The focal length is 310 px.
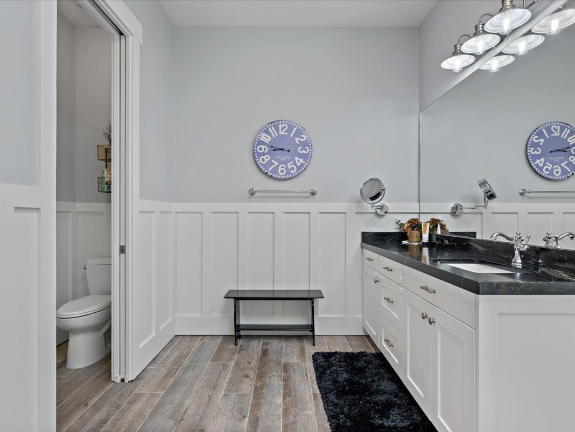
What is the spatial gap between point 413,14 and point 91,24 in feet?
9.43

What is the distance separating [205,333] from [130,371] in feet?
2.83

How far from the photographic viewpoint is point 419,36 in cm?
288

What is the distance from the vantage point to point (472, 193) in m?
2.15

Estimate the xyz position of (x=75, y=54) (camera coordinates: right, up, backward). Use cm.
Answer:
(-194, 147, -284)

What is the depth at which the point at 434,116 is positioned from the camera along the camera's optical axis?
2.63 m

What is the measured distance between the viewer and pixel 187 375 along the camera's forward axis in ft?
7.01

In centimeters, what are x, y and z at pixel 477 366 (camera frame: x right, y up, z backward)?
(69, -55, -114)

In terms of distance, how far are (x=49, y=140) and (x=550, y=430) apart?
2.18 metres

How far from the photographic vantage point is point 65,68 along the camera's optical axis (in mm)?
2749

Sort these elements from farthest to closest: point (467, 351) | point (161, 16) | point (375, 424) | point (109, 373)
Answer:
point (161, 16), point (109, 373), point (375, 424), point (467, 351)

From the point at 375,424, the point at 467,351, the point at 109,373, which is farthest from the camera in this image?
the point at 109,373

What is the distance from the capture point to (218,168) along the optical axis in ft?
9.41

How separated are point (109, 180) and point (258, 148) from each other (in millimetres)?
1269

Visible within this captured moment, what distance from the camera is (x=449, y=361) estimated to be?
1335mm

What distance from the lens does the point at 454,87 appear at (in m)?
2.34

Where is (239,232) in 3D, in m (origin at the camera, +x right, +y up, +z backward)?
(-0.44, -0.15, -2.85)

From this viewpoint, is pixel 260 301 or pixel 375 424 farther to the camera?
pixel 260 301

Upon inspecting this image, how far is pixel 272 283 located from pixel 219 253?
56 centimetres

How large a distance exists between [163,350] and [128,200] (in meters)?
1.29

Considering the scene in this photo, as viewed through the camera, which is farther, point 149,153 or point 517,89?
point 149,153

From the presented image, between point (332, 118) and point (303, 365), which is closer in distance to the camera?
point (303, 365)

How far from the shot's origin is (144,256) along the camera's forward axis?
2.24 meters
